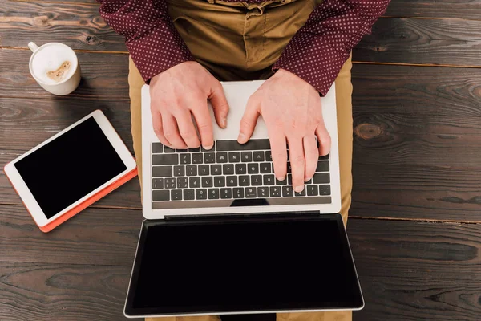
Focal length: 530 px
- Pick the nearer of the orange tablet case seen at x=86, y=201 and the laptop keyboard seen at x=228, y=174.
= laptop keyboard
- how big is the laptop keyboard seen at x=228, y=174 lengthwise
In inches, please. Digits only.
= 10.2
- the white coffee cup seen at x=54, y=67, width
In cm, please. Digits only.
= 9.0
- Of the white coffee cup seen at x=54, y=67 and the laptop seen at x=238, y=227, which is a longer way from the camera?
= white coffee cup
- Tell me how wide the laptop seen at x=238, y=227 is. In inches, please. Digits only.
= 12.2
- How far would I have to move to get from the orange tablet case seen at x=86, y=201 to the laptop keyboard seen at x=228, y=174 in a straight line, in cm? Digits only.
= 36.9
